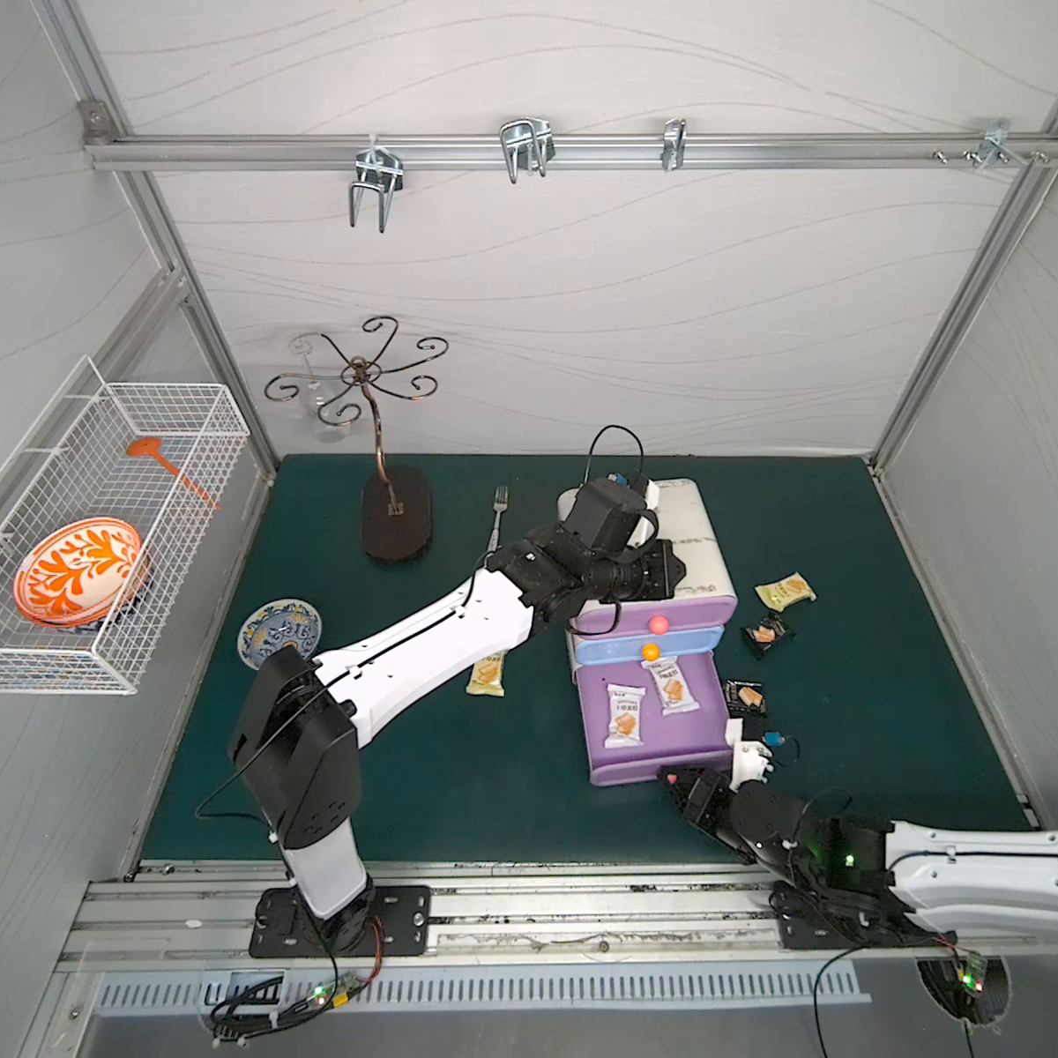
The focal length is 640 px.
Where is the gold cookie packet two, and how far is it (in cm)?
(779, 595), 103.1 cm
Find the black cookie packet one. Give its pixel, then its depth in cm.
(758, 640), 98.4 cm
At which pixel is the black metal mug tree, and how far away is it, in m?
(395, 509), 1.129 m
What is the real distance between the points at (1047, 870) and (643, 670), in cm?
50.5
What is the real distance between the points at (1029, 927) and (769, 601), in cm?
52.4
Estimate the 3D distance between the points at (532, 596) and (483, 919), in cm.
46.0
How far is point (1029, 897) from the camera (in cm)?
52.4
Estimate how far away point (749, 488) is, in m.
1.20
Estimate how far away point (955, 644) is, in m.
1.05
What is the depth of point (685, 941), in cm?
73.8
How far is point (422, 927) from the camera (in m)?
0.74
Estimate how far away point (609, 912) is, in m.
0.76
